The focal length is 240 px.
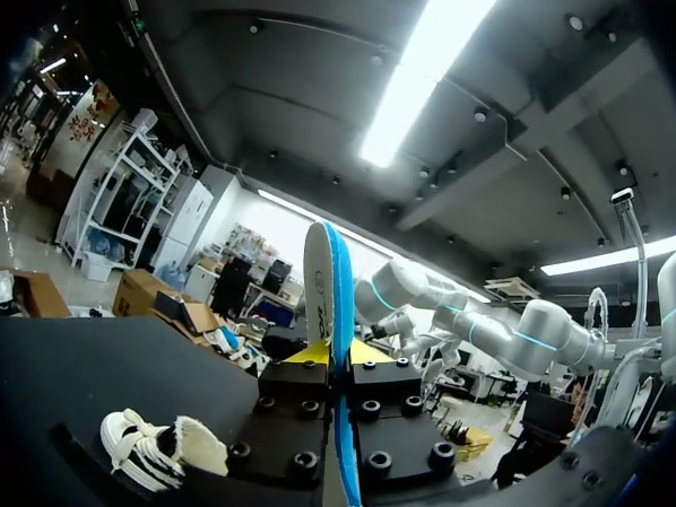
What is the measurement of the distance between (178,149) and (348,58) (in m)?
2.852

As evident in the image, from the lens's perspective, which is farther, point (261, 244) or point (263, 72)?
point (261, 244)

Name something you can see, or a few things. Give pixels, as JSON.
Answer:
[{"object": "insole", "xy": [329, 316]}, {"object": "shoe", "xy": [158, 446]}]

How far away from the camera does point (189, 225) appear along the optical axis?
12.283 feet

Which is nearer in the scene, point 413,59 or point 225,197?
point 413,59

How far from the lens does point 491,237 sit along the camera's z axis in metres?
3.920

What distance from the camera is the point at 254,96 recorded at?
3011 mm

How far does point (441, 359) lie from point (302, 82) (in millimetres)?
3412

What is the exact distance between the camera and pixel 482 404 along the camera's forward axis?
3799mm

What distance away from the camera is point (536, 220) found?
2.805m

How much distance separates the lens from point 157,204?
2.773 metres

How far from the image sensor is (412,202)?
3.979 meters

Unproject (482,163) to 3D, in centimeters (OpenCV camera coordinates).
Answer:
(154.3, -97.1, 209.7)

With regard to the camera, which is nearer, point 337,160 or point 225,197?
point 337,160

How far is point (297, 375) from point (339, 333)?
0.096ft

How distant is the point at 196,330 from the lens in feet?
3.903

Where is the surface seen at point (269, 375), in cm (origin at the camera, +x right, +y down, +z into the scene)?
(-2.5, 4.4, 7.6)

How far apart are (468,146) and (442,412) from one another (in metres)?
3.367
